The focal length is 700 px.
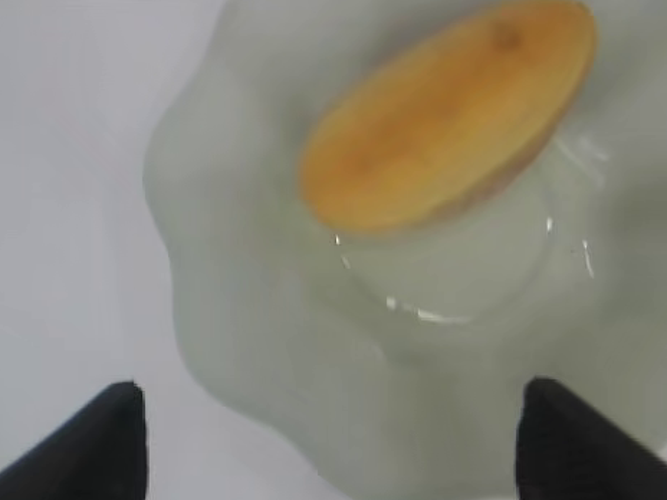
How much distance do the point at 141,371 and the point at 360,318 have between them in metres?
0.093

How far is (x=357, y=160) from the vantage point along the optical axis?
0.235 metres

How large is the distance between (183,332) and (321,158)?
77mm

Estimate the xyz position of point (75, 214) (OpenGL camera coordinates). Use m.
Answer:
(-0.109, 0.015, -0.297)

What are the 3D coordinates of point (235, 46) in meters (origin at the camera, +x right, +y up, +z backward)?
(-0.034, 0.071, -0.246)

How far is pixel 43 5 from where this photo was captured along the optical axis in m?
0.305

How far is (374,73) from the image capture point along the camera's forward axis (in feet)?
0.820

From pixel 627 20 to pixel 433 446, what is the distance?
17.1cm

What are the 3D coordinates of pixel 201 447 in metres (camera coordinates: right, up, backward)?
(-0.054, -0.081, -0.288)

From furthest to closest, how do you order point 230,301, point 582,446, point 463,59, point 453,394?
1. point 453,394
2. point 230,301
3. point 463,59
4. point 582,446

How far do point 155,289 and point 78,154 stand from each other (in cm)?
6.7

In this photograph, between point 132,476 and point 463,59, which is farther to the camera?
point 463,59

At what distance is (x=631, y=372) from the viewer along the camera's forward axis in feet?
0.841

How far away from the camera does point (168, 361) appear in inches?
11.48

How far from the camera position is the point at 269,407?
26.4 centimetres

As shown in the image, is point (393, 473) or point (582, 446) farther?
point (393, 473)

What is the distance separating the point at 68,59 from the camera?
30.3cm

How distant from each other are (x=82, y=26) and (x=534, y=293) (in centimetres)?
22.3

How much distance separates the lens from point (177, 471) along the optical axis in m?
0.288

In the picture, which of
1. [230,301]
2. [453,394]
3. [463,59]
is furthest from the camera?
[453,394]

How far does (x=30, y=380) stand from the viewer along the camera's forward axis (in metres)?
0.291

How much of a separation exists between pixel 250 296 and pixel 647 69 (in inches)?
6.57
